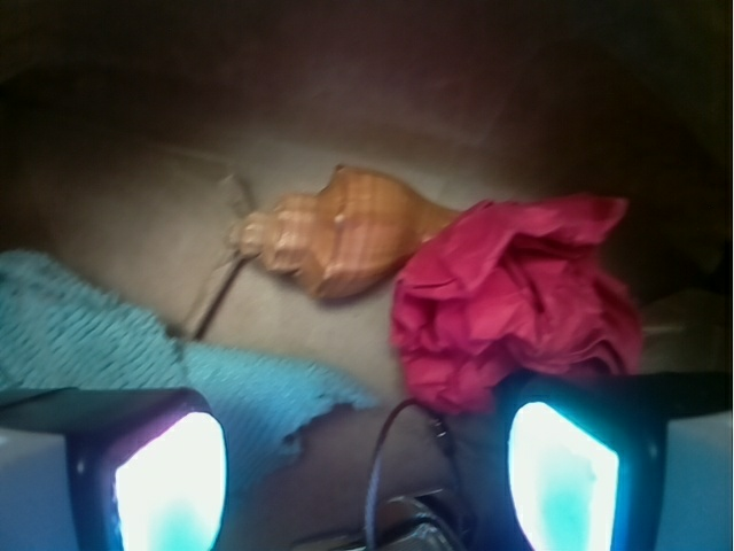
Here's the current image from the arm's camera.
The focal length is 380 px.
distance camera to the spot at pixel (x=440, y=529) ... 103 millimetres
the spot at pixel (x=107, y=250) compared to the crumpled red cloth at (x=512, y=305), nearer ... the crumpled red cloth at (x=512, y=305)
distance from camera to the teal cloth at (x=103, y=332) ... 85 millimetres
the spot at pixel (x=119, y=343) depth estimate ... 85 millimetres
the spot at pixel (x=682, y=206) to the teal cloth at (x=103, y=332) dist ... 160 millimetres
